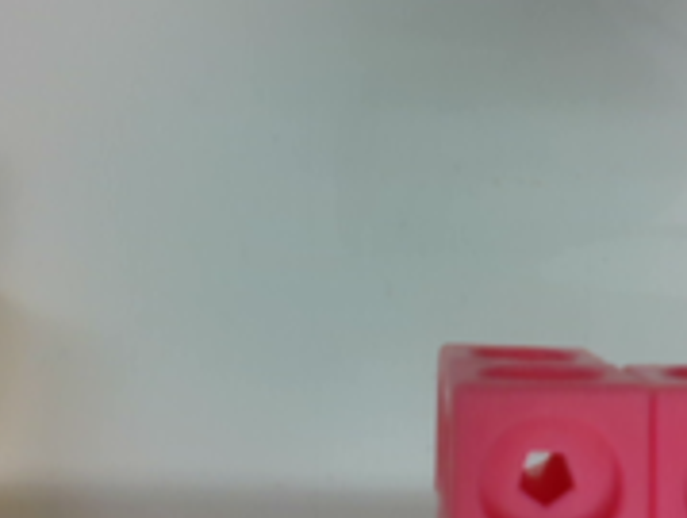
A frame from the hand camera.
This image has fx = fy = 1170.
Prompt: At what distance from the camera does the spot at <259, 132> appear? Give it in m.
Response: About 0.244m

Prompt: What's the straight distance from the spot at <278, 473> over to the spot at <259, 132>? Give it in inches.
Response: About 2.8in

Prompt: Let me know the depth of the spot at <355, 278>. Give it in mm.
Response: About 245mm

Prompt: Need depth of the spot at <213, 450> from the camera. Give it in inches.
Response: About 9.8in

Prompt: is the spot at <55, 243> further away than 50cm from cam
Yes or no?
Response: No

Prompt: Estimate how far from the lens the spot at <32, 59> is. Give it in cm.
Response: About 24.5cm

